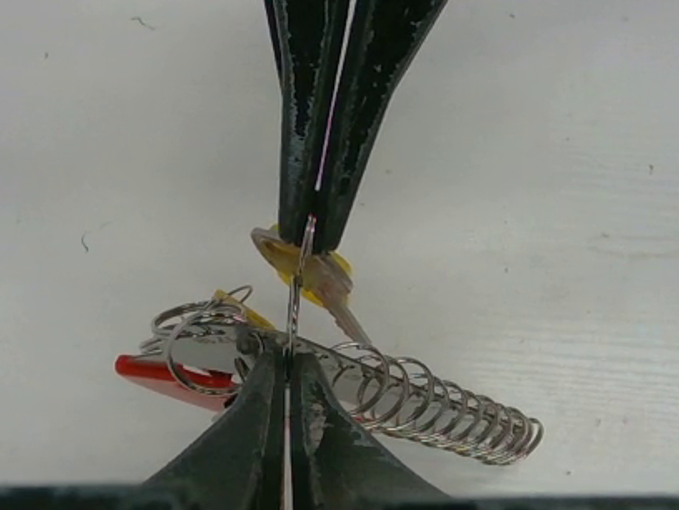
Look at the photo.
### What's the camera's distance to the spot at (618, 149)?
30.5 centimeters

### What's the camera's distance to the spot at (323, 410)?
10.4 centimeters

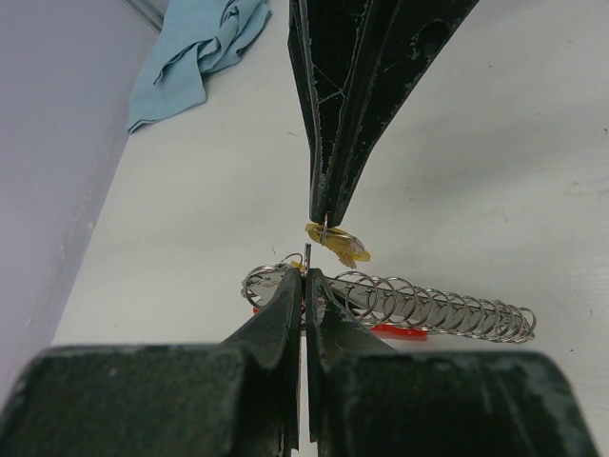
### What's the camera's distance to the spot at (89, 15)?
65.6 centimeters

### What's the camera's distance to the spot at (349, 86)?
10.7 centimeters

